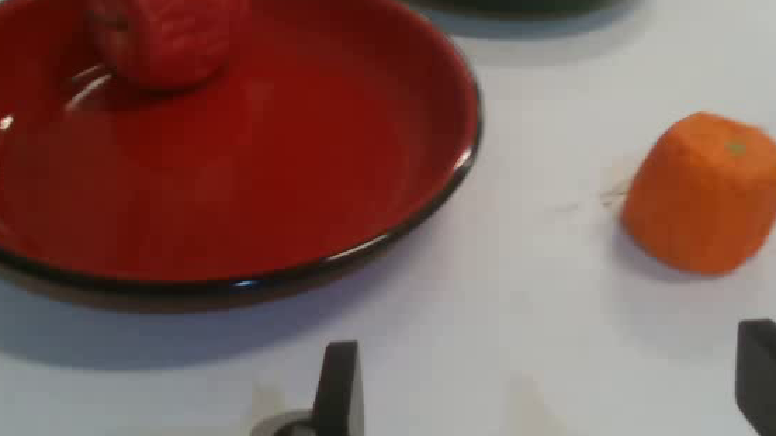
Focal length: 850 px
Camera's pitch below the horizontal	44 deg
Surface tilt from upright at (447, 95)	32 deg
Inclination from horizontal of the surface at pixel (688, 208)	85 deg
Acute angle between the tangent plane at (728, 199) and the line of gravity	9 deg
